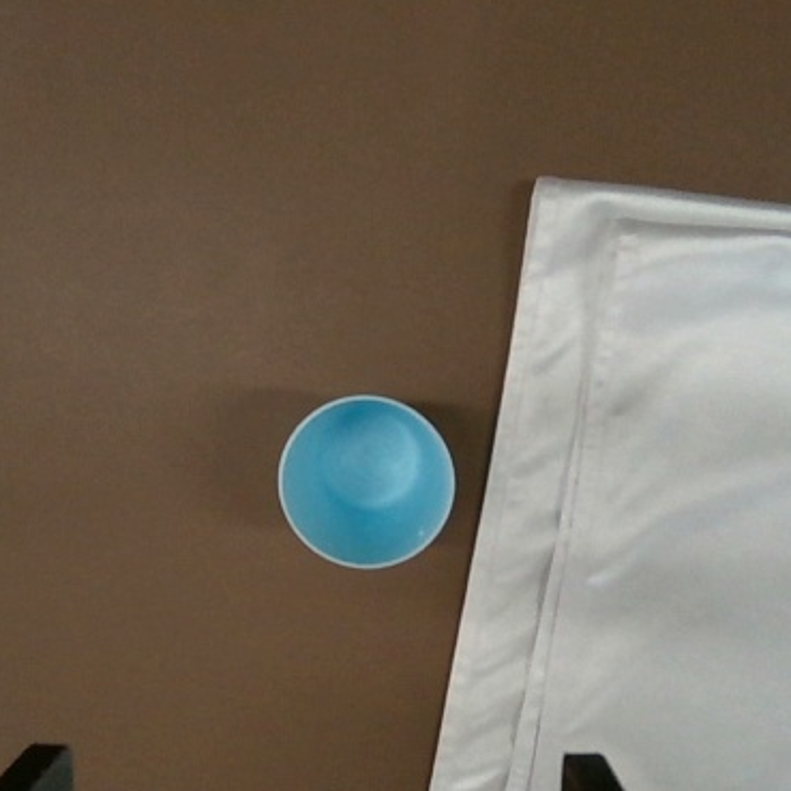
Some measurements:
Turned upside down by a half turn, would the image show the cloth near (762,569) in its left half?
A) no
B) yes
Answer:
B)
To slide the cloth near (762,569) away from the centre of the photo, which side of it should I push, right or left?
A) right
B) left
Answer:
B)
